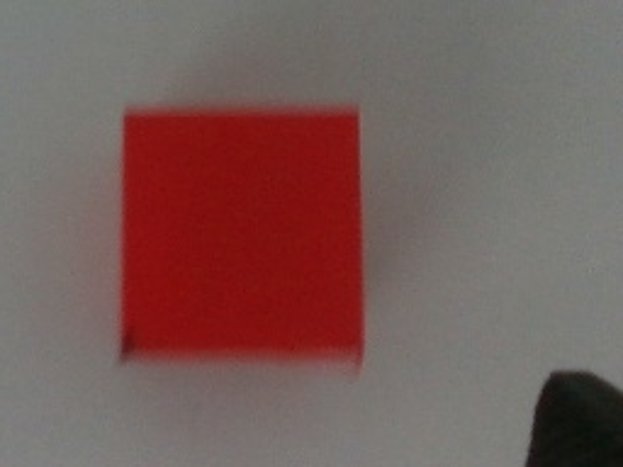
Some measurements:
Operator: What's the camera-distance offset of the point at column 113, row 278 beyond the point at column 341, row 212?
(A) 7 centimeters
(B) 4 centimeters
Robot: (B) 4 centimeters
Operator: Could you estimate how far the point at column 174, row 268 is from the camera?
(A) 13 centimeters
(B) 23 centimeters
(C) 66 centimeters
(D) 39 centimeters
Robot: (B) 23 centimeters
Operator: the point at column 186, row 69 vs the red cube at pixel column 244, row 237, which is further away
(A) the point at column 186, row 69
(B) the red cube at pixel column 244, row 237
Robot: (A) the point at column 186, row 69
Operator: Estimate the true distance between the point at column 341, row 212 and the point at column 186, row 69.
(A) 4 centimeters
(B) 7 centimeters
(C) 5 centimeters
(D) 2 centimeters
Robot: (B) 7 centimeters
Operator: Is it the case that the point at column 203, row 117 lies farther from the camera than the point at column 592, row 10?
(A) No
(B) Yes
Robot: (A) No
